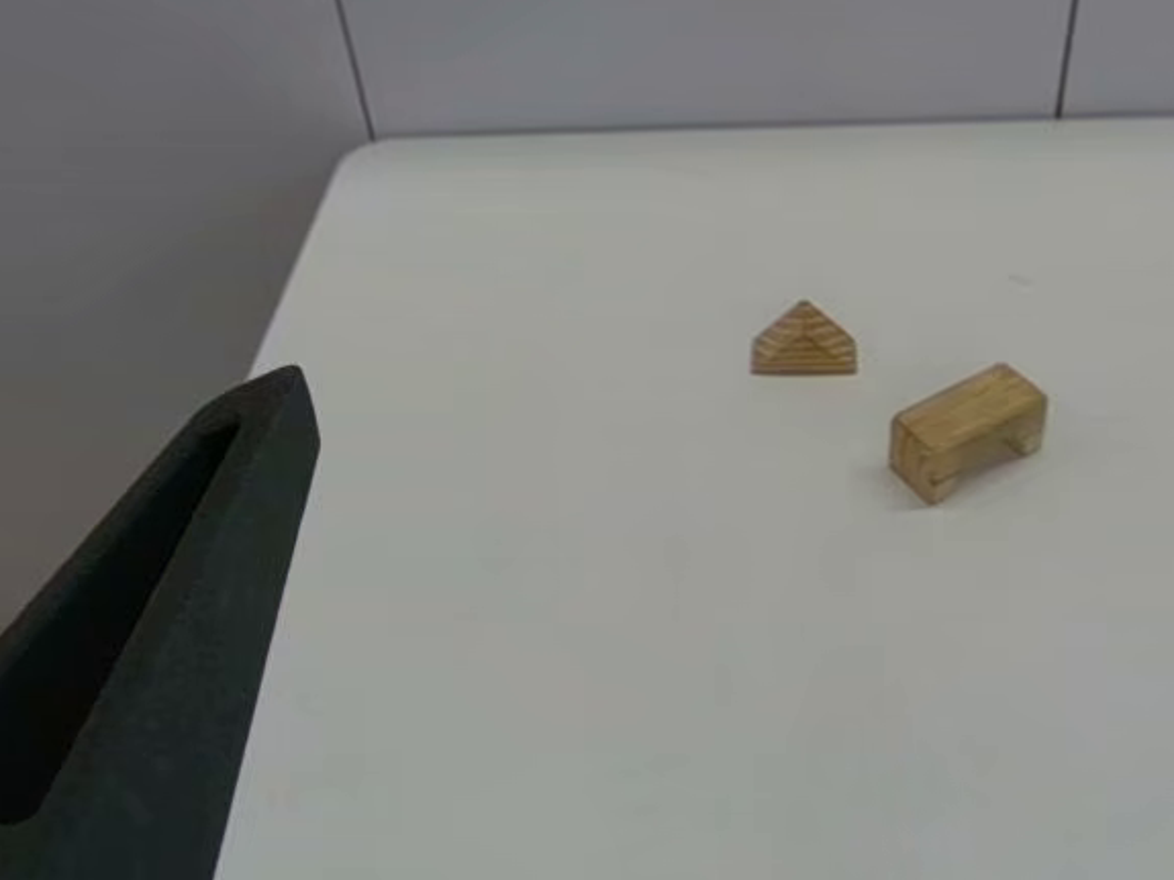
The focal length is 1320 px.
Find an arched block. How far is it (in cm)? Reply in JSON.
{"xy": [966, 433], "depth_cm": 52.6}
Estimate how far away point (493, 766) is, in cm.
45.5
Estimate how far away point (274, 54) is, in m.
0.732
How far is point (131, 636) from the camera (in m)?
0.087
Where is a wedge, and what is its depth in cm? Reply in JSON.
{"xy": [805, 339], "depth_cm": 59.8}
